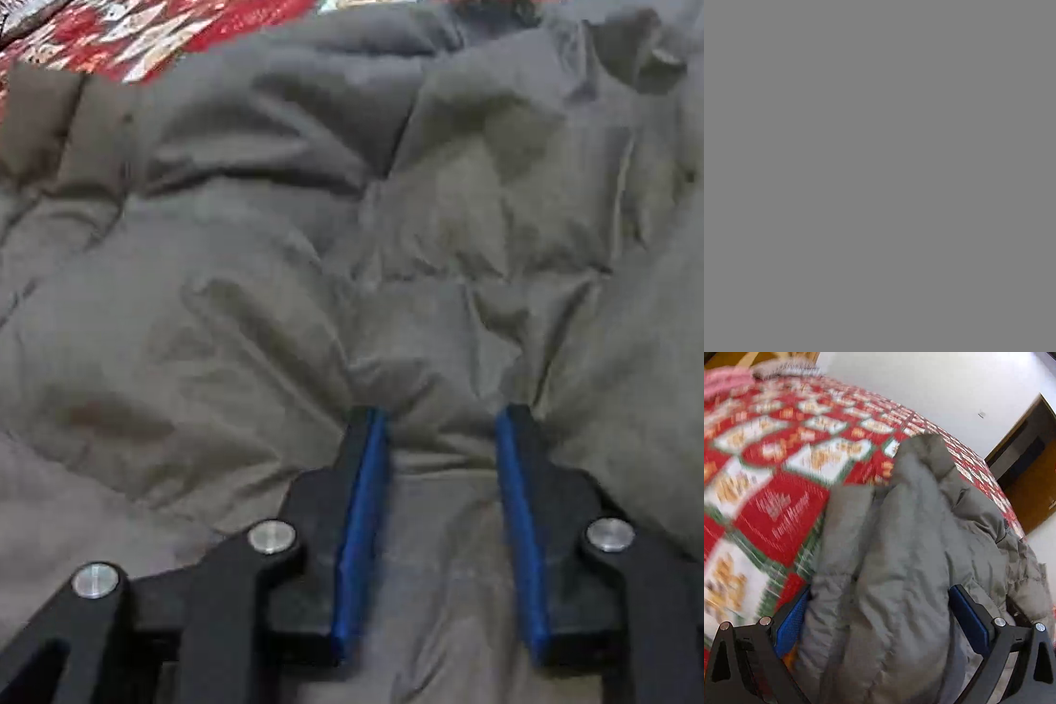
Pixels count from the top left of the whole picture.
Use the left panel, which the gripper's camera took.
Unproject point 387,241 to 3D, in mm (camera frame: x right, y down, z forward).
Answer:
(9, -29, 151)

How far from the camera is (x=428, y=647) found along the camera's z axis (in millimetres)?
93

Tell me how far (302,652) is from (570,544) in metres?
0.040

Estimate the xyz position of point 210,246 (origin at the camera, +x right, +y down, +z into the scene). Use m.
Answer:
(-0.038, -0.027, 0.152)

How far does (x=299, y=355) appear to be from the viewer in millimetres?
131

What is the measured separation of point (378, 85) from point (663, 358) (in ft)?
0.364

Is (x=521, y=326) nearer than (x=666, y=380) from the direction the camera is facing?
No

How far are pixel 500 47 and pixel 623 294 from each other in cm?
9.2

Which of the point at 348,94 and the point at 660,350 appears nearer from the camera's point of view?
the point at 660,350

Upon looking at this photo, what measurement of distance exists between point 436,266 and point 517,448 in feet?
0.189

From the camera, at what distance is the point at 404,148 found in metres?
0.156

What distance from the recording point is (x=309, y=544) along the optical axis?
84 millimetres

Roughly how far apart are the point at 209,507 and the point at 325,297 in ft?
0.185

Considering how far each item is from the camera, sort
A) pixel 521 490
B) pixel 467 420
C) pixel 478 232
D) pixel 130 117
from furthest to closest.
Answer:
pixel 130 117
pixel 478 232
pixel 467 420
pixel 521 490

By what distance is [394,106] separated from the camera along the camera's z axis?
0.510 feet

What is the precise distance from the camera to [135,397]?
0.431 ft

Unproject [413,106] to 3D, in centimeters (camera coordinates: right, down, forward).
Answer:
(1.6, -6.9, 15.4)

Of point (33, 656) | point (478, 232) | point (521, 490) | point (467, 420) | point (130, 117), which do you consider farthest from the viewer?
point (130, 117)

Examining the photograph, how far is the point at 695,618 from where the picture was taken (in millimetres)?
62

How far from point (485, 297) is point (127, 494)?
97 mm

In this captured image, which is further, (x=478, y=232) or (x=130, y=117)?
(x=130, y=117)

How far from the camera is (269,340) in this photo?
5.27 inches

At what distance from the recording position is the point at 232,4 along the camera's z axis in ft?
1.442
